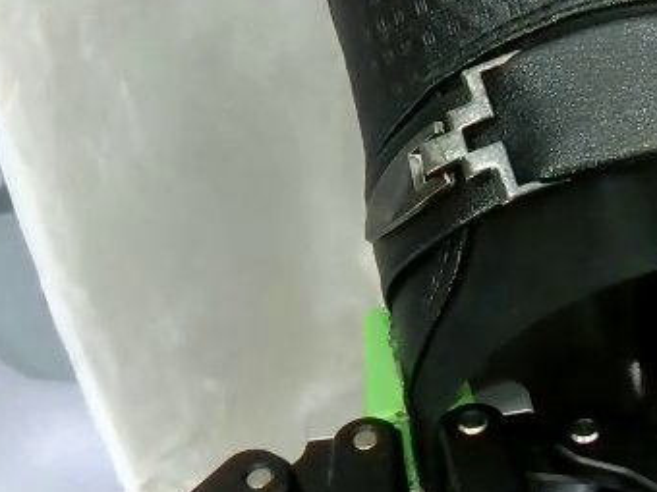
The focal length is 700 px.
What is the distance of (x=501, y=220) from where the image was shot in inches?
4.10

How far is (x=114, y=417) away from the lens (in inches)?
7.57

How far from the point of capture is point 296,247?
0.825ft

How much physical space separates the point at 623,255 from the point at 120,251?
139mm

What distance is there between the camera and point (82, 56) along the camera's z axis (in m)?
0.177

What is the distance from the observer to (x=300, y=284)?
252mm

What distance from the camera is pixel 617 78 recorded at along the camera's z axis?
0.096 meters

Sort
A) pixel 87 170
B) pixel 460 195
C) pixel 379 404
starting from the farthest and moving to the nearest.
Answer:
pixel 87 170 > pixel 379 404 > pixel 460 195

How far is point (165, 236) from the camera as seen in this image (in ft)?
0.667

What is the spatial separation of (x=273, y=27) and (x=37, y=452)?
63.63 inches

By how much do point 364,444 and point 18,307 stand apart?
35.43 inches

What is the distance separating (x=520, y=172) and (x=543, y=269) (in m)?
0.015

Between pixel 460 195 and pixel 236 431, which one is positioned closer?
pixel 460 195

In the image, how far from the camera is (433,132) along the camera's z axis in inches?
4.41

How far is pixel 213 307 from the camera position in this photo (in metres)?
0.217

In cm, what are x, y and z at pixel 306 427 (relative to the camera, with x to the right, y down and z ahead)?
(-0.8, 6.5, 24.5)

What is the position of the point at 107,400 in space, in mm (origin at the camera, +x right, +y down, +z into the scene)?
(-62, 45, 190)

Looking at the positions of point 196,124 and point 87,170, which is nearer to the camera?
point 87,170

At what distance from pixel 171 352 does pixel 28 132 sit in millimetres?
78

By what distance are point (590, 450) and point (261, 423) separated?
5.75 inches

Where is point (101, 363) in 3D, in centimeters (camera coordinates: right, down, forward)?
(-6.2, 3.4, 18.6)

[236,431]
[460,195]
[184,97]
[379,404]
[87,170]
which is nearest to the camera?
[460,195]

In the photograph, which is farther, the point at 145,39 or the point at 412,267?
the point at 145,39
